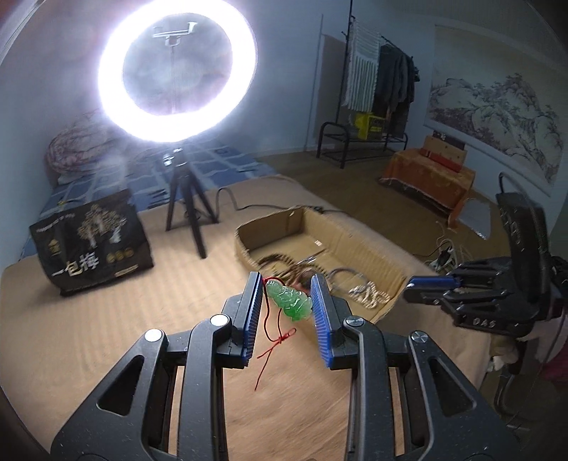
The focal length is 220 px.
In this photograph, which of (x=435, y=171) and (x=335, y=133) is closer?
(x=435, y=171)

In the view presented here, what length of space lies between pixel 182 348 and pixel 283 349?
0.231 m

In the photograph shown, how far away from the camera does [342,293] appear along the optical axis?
33.8cm

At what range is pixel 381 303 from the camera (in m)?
0.321

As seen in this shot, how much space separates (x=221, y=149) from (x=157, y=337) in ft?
3.615

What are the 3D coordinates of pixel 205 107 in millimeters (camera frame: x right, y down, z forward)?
(-128, -187, 302)

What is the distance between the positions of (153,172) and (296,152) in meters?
1.660

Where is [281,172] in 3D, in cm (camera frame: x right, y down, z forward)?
(-2.2, -40.3, 167.8)

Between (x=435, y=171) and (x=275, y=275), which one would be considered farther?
(x=435, y=171)

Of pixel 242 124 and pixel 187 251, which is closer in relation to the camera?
pixel 187 251

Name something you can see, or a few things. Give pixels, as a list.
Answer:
- ring light (178, 75)
- black printed bag (91, 245)
- green pendant (289, 300)

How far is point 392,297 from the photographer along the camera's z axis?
0.325 metres

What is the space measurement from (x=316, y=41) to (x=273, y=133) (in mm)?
1091

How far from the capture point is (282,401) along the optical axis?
7.73 inches

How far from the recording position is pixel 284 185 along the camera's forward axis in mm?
686

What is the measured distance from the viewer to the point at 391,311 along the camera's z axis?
0.317 meters

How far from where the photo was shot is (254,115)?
5.630 feet

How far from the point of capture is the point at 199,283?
0.340m
